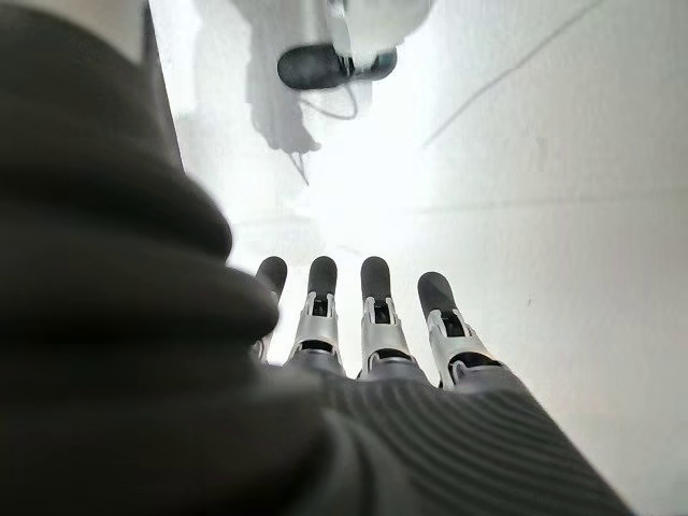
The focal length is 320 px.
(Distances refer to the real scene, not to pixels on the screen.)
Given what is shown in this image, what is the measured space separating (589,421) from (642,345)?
18.1 cm

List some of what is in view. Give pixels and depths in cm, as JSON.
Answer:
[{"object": "floor", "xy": [560, 215], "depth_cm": 52.5}]

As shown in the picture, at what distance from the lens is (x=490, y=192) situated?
53.6 cm

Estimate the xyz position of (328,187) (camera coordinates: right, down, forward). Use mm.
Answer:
(21, -134, 578)

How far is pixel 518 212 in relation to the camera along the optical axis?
0.535 meters

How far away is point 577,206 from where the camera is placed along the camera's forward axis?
516 mm

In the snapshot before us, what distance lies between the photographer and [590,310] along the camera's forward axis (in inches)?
22.08

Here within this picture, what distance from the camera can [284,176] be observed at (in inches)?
22.92

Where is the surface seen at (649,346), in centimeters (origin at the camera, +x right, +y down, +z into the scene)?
(60.1, 15.4, 56.3)

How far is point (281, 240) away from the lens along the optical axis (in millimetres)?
610

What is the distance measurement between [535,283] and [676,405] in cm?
38.7

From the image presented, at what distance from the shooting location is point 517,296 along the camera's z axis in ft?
1.872

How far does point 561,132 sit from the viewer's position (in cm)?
49.4

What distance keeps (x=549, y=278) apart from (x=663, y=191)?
20.9cm
